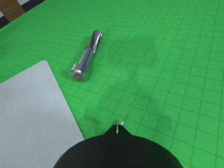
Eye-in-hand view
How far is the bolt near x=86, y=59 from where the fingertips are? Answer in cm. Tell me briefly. The distance from the fingertips to the bolt near x=86, y=59 is 13 cm.
